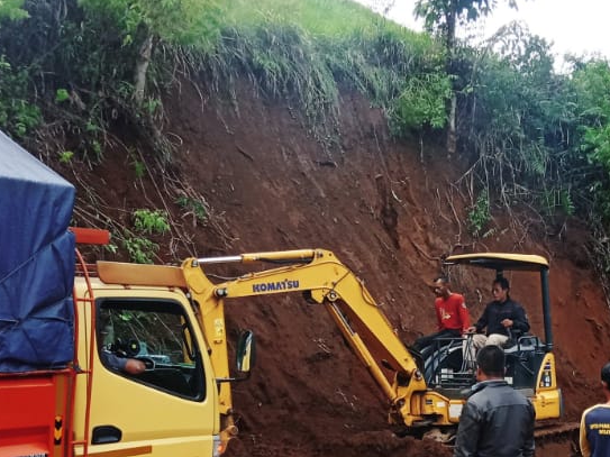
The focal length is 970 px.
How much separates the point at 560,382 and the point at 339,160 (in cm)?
574

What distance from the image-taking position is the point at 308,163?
54.5 ft

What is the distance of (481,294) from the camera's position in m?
17.8

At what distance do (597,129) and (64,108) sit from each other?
460 inches

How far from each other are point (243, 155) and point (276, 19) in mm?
2641

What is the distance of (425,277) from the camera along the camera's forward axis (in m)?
16.9

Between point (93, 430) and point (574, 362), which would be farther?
point (574, 362)

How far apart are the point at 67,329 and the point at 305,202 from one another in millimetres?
9844

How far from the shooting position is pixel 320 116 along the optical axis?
677 inches

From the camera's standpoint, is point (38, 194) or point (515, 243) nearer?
point (38, 194)

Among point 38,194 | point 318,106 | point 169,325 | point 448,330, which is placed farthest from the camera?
point 318,106

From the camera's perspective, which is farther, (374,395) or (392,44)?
(392,44)

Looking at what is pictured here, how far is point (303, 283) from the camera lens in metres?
10.4

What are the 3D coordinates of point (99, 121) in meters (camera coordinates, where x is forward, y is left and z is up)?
(13.59, 2.67, 1.37)

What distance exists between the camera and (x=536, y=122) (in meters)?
20.2

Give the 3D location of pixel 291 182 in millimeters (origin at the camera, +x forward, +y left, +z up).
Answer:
(16111, 191, 729)

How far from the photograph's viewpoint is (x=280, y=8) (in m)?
17.2

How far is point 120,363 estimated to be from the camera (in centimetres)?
699

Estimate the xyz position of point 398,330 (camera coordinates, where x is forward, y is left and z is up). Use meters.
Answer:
(15.57, -1.50, -1.64)

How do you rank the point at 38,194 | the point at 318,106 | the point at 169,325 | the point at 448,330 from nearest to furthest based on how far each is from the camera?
the point at 38,194 < the point at 169,325 < the point at 448,330 < the point at 318,106

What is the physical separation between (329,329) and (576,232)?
844 centimetres

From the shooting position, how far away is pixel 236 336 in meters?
13.2

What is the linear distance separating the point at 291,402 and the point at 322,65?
6688mm
